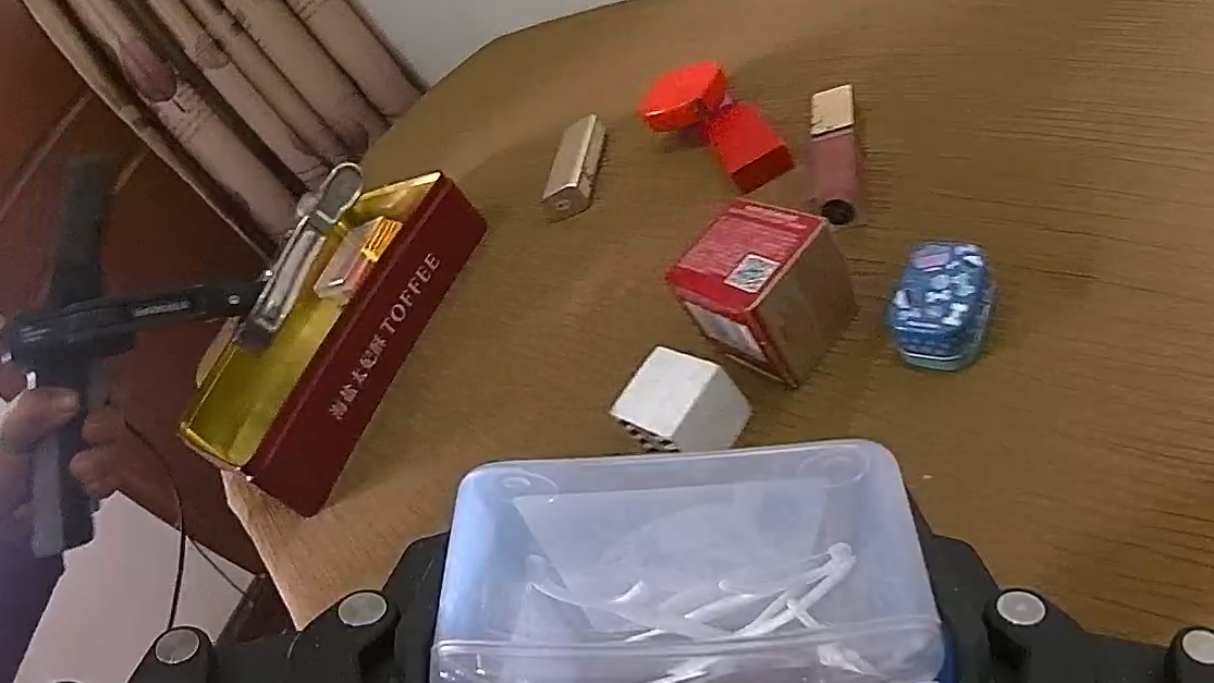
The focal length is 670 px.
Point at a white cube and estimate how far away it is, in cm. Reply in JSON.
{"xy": [684, 404], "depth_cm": 21.2}
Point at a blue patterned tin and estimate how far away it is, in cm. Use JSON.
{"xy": [945, 306], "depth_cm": 19.2}
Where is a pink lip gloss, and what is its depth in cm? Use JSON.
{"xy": [836, 159], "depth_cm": 27.3}
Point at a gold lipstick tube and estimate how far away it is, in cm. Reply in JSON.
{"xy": [575, 170], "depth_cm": 39.8}
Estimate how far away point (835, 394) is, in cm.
21.8
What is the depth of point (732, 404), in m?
0.221
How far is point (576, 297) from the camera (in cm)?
34.4
